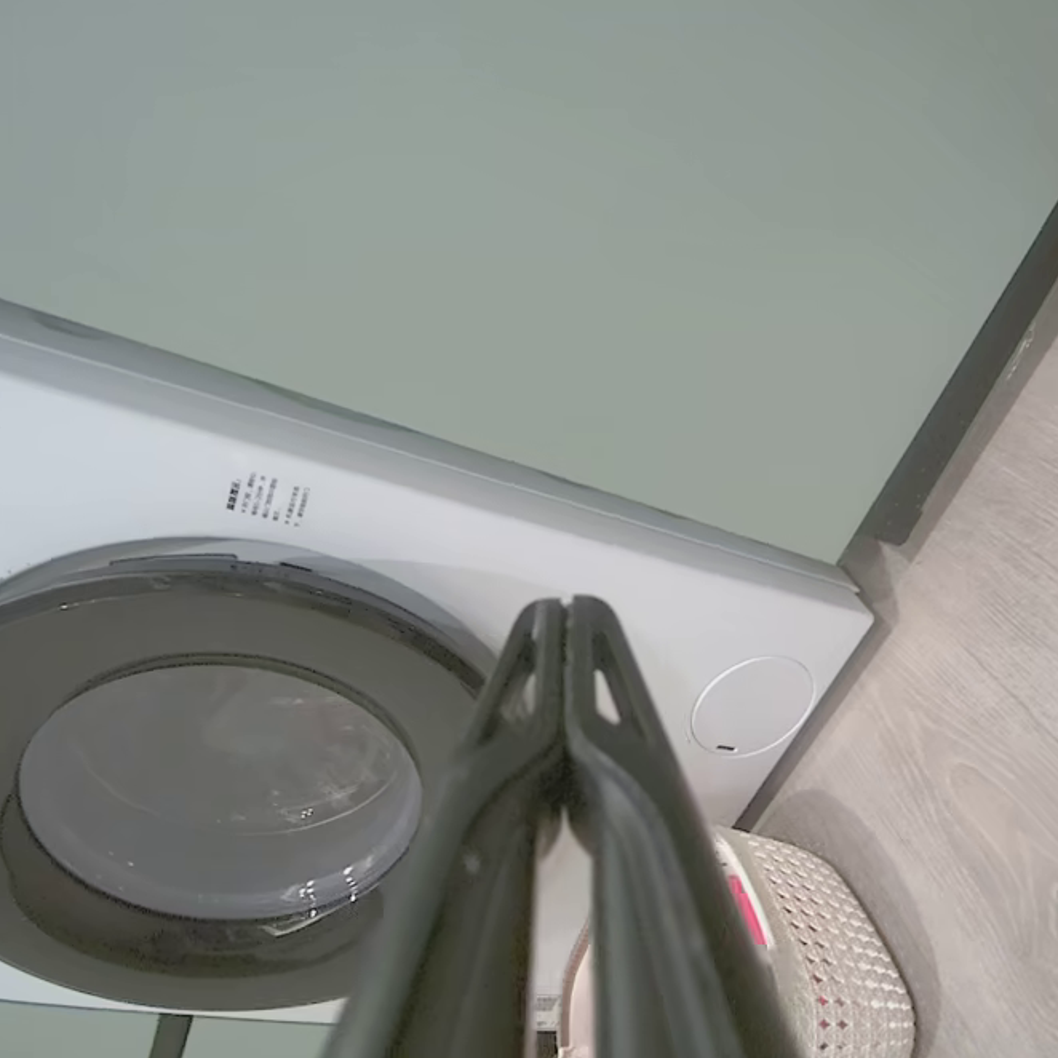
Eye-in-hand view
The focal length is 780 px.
depth reading for the cream perforated basket seen at (844, 969) (millimetres): 555
distant one of the pale green cabinet seen at (339, 162), the round white hatch seen at (753, 704): round white hatch
measured depth of the white washer seen at (69, 464) (millimetres): 484
the round white hatch seen at (753, 704) grip opening (millimetres): 117
